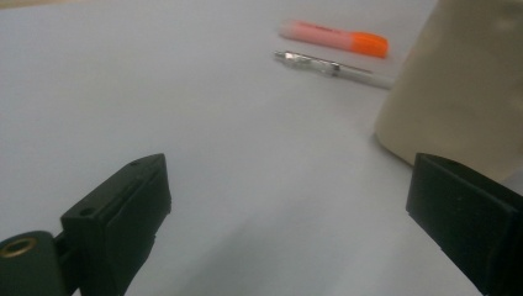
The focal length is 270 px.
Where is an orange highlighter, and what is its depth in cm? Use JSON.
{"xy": [365, 43], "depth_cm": 28.5}
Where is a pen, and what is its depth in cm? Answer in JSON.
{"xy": [299, 61], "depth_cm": 25.5}
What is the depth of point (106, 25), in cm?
28.2
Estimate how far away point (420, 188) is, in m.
0.082
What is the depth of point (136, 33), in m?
0.275
